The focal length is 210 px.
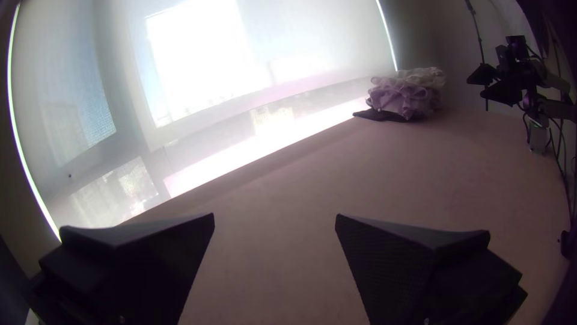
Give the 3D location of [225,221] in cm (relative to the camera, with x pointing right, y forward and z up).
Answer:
(-8.2, 33.3, -9.3)

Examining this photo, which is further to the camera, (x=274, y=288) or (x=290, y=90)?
(x=290, y=90)

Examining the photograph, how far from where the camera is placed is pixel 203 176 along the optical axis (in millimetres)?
669

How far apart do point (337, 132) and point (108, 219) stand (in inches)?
32.27

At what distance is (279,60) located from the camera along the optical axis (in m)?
0.693

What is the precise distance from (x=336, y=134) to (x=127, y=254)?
0.590 metres

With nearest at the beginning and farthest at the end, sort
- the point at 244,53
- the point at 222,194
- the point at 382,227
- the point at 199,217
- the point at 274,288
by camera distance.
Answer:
1. the point at 382,227
2. the point at 199,217
3. the point at 274,288
4. the point at 222,194
5. the point at 244,53

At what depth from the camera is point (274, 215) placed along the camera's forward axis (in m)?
0.318

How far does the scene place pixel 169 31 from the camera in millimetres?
500

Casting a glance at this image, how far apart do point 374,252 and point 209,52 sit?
2.287 ft

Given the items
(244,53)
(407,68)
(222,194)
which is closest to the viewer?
(222,194)

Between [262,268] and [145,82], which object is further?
[145,82]

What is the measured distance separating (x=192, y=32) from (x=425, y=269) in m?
0.743

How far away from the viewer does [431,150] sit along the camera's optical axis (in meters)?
0.350

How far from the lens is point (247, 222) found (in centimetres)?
31.7

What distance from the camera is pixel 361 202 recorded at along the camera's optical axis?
0.287 m

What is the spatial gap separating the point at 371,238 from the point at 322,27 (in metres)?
0.924

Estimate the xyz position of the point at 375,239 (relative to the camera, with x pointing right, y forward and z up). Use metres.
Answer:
(0.039, 0.069, -0.028)

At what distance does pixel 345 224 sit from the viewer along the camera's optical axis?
96mm

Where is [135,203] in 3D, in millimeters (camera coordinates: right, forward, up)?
(-463, 575, -122)

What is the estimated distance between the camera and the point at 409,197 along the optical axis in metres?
0.259

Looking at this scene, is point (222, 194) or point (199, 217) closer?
point (199, 217)

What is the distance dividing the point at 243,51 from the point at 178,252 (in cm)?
70.3
